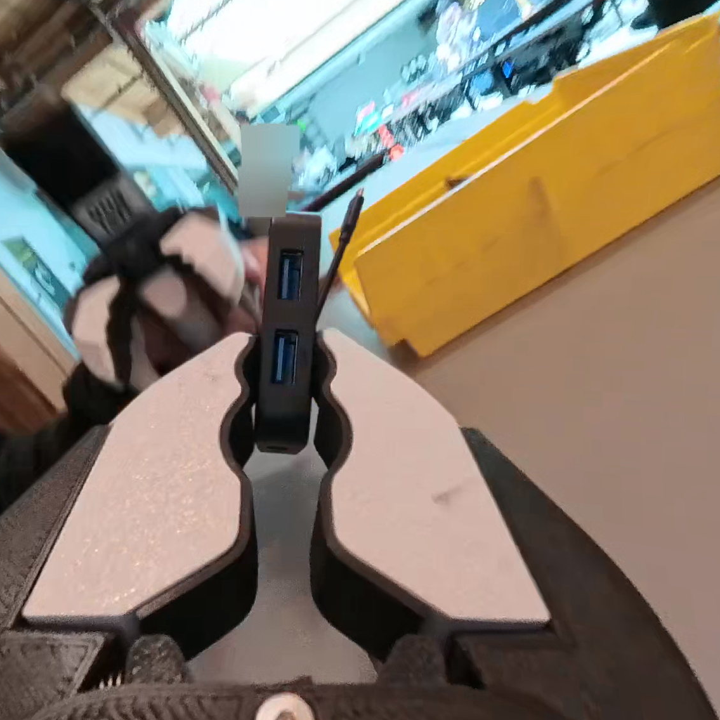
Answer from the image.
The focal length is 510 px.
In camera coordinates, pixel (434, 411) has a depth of 10.2 cm.
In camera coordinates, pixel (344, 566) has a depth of 7.0 cm.
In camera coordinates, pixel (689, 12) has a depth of 318.5 cm.
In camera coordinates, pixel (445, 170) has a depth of 56.9 cm.
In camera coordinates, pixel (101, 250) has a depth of 29.7 cm.
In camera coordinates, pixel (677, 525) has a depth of 19.8 cm.
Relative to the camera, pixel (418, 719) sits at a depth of 5.1 cm.
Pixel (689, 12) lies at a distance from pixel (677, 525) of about 395.3 cm.
